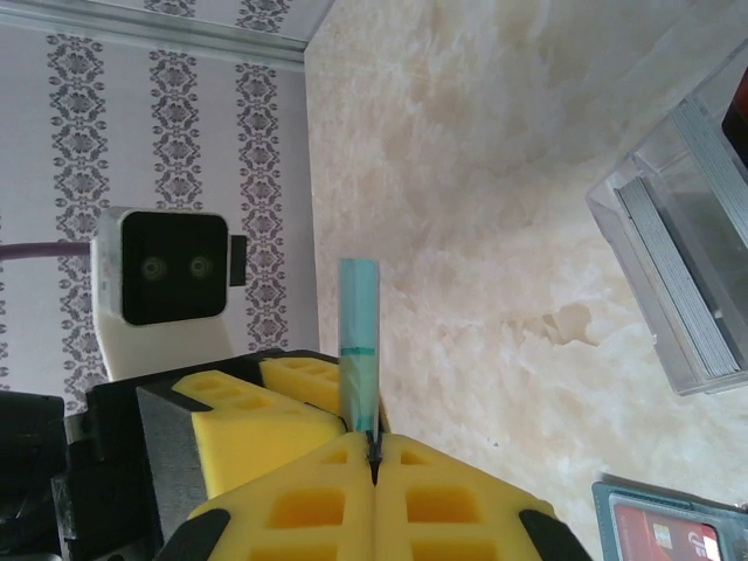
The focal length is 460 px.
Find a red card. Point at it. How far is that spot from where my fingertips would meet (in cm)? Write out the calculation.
Where the fingertips would meet: at (377, 459), depth ≈ 9.3 cm
Red card: at (650, 537), depth ≈ 24.4 cm
Ahead = object depth − fingertip depth = 24.4 − 9.3 = 15.1 cm
Right of the fingertips ≈ 14.8 cm
Down from the fingertips ≈ 10.0 cm
Straight-line distance = √(ahead² + right² + down²) = √(15.1² + 14.8² + 10.0²) = 23.4 cm
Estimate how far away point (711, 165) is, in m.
0.156
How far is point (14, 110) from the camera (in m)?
0.640
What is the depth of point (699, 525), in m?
0.222
